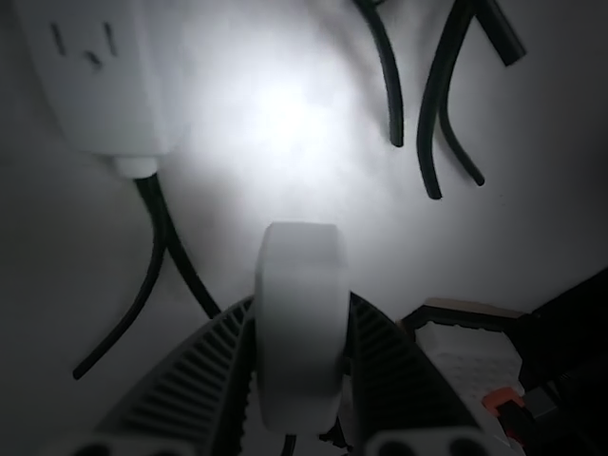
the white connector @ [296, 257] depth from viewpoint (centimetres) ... 10
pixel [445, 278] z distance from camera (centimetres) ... 20
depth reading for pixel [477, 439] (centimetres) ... 7
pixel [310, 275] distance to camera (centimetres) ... 10
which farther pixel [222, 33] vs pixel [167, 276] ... pixel [167, 276]
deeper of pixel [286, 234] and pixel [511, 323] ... pixel [511, 323]
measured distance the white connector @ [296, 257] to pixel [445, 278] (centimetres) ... 12
